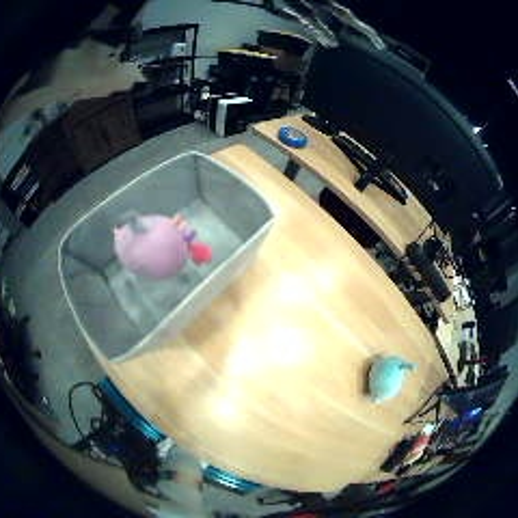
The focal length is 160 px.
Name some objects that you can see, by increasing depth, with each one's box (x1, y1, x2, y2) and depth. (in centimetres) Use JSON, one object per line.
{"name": "pink plush toy", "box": [114, 216, 212, 278], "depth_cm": 20.4}
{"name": "red toy", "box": [190, 242, 212, 263], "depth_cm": 26.0}
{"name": "wooden desk", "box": [253, 117, 432, 257], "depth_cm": 50.8}
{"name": "blue round object", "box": [278, 125, 309, 149], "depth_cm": 53.7}

